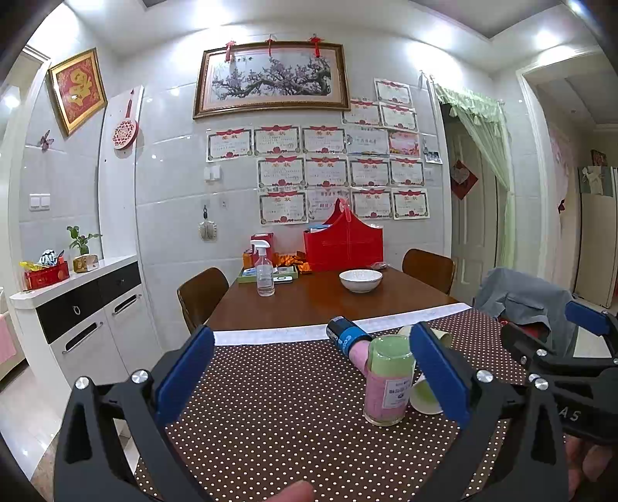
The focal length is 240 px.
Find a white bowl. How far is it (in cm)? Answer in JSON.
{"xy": [365, 283], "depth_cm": 84.4}
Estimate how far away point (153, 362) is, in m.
1.199
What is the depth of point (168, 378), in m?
0.068
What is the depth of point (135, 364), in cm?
99.9
